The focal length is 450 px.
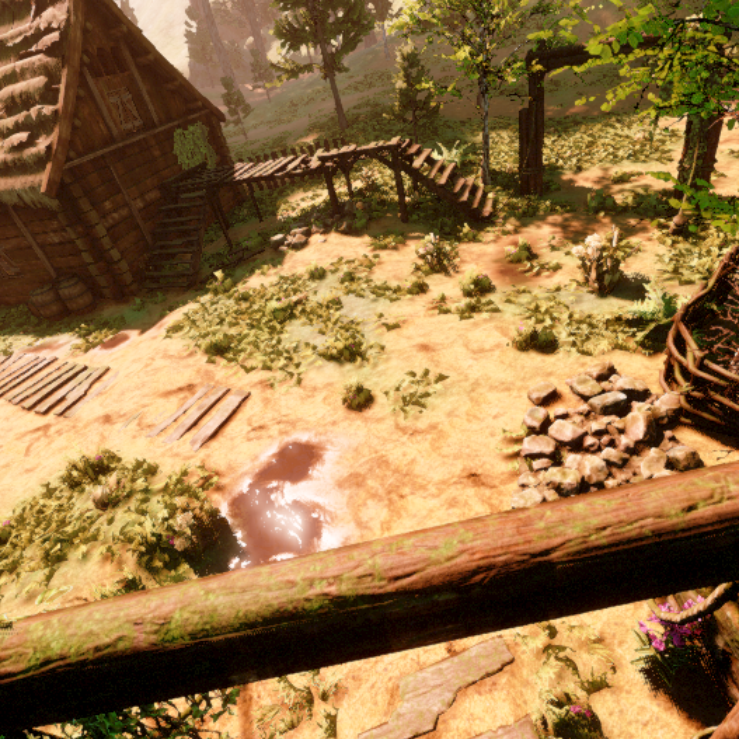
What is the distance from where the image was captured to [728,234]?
9.25 metres

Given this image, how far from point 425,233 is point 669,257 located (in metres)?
5.58

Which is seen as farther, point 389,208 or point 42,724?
point 389,208

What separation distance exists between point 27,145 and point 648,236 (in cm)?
1541

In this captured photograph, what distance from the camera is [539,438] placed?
5.76m

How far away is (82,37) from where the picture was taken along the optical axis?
1184 cm

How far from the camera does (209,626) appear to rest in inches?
50.4

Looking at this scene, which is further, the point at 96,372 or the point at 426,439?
the point at 96,372

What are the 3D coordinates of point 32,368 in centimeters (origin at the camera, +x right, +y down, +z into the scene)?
(-828, -5, 1095)

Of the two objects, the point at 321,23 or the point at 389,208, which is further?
the point at 321,23

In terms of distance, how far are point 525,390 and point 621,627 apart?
3.28 meters

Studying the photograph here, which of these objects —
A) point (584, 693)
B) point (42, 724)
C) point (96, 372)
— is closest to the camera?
point (42, 724)

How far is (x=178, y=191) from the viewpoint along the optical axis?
1370cm

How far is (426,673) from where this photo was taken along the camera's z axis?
13.7ft

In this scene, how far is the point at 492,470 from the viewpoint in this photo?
5794 millimetres

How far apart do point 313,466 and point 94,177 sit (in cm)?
1143

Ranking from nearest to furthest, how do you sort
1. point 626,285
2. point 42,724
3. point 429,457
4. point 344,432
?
point 42,724, point 429,457, point 344,432, point 626,285

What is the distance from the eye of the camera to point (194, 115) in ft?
53.1

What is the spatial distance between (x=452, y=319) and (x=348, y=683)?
20.4 ft

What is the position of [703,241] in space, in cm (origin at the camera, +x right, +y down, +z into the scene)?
(689, -265, 928)

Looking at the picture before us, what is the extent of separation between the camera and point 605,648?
162 inches

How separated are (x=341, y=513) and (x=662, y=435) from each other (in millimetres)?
4083

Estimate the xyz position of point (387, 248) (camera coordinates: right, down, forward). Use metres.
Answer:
(0.48, -3.17, 11.65)
